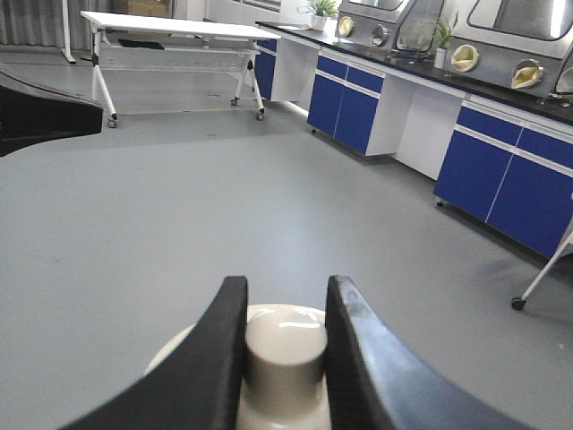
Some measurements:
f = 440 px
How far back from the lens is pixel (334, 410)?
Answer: 0.3 feet
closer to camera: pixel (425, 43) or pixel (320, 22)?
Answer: Pixel (425, 43)
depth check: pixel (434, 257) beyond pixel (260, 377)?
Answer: Yes
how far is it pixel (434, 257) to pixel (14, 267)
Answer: 6.2 feet
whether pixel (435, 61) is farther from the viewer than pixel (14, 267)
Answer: Yes
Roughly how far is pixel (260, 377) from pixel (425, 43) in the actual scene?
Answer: 12.0 feet
